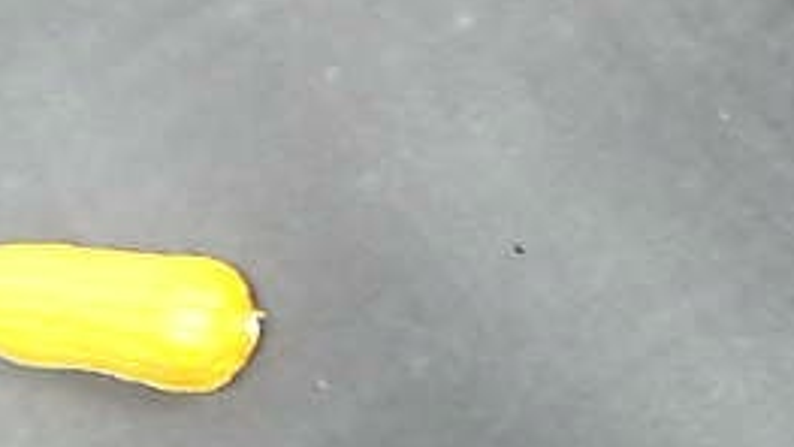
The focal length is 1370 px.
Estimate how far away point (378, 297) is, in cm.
49.4
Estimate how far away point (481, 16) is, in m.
0.532
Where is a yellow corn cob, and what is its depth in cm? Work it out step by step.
Pixel: (95, 315)
Edge pixels: (90, 371), (101, 248)
Apparent span = sqrt((101 - 90)^2 + (371 - 248)^2) = 123 px
True span: about 4.4 cm
Distance = focal length * true span / apparent span = 1370 * 4.4 / 123 = 49.0 cm
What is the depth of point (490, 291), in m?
0.483
